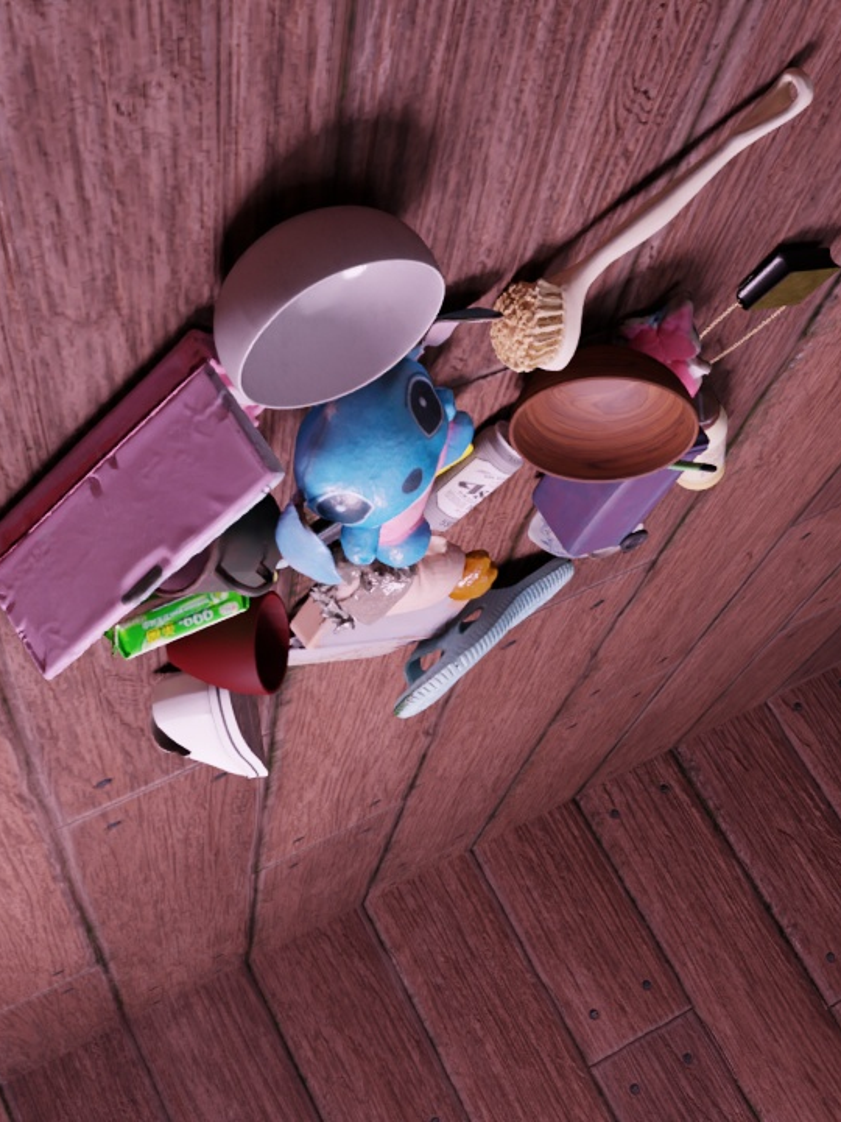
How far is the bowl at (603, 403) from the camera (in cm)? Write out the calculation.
Edge pixels: (508, 420), (698, 420)
True size parallel to the image plane ≈ 15.1 cm
Size in the image = 698 - 508 = 190 px
Focal length ≈ 1430 px
Distance = focal length * true size / size in the image = 1430 * 15.1 / 190 = 113.6 cm
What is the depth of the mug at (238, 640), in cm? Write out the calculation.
Edge pixels: (166, 646), (290, 645)
True size parallel to the image plane ≈ 10.5 cm
Size in the image = sqrt((290 - 166)^2 + (646 - 645)^2) = 124 px
Distance = focal length * true size / size in the image = 1430 * 10.5 / 124 = 121.1 cm
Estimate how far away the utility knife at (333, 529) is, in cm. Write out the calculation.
Edge pixels: (277, 568), (473, 447)
True size parallel to the image plane ≈ 18.9 cm
Size in the image = sqrt((473 - 277)^2 + (568 - 447)^2) = 230 px
Distance = focal length * true size / size in the image = 1430 * 18.9 / 230 = 117.5 cm
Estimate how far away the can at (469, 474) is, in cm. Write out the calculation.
Edge pixels: (424, 517), (508, 442)
True size parallel to the image plane ≈ 9.4 cm
Size in the image = sqrt((508 - 424)^2 + (517 - 442)^2) = 113 px
Distance = focal length * true size / size in the image = 1430 * 9.4 / 113 = 119.0 cm
